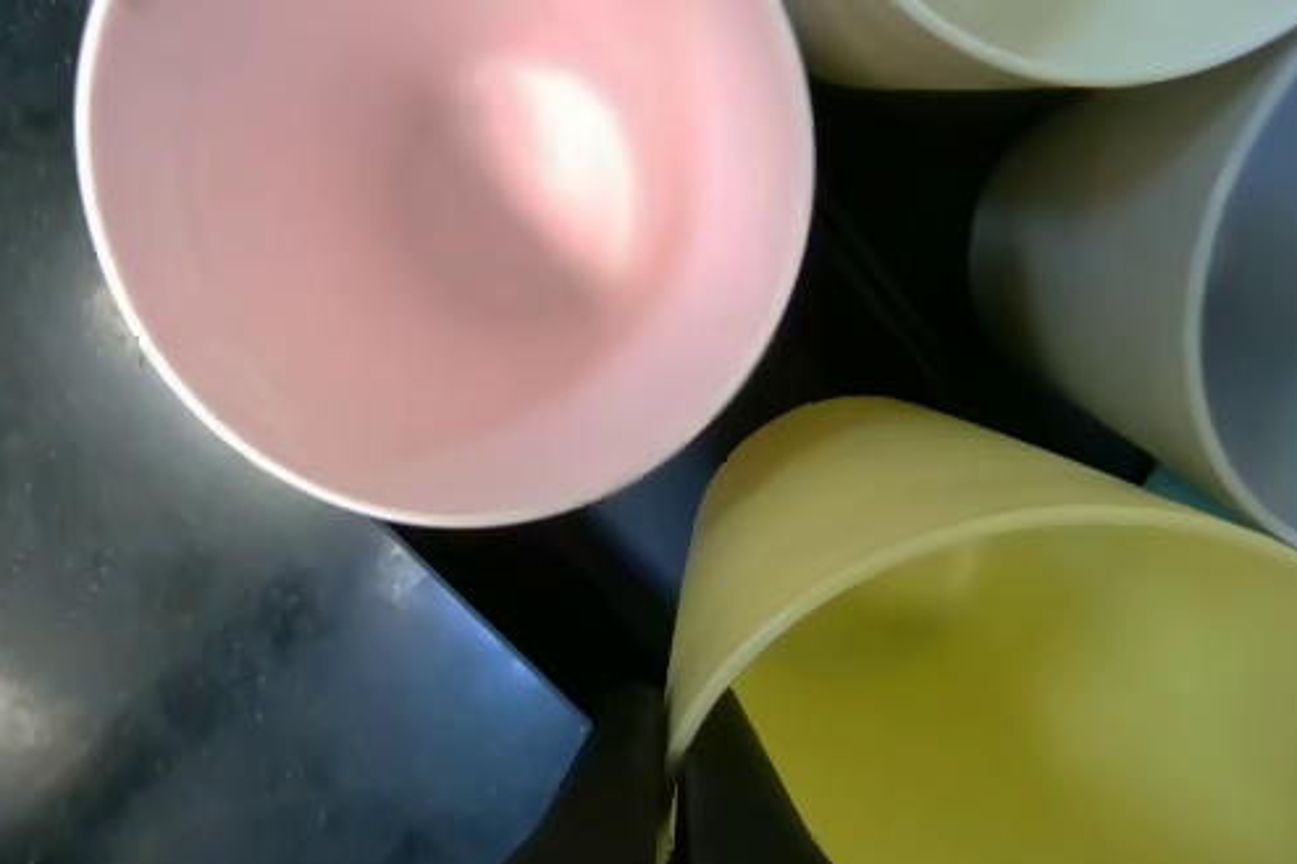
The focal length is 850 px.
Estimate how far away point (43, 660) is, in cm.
19.0
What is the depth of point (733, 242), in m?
0.101
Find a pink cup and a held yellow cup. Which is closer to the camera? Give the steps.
Pink cup: pixel (447, 237), depth ≈ 15.5 cm
Held yellow cup: pixel (1064, 710), depth ≈ 12.8 cm
Comparison: 12.8 < 15.5
Closer to the camera: held yellow cup
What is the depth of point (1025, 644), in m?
0.138
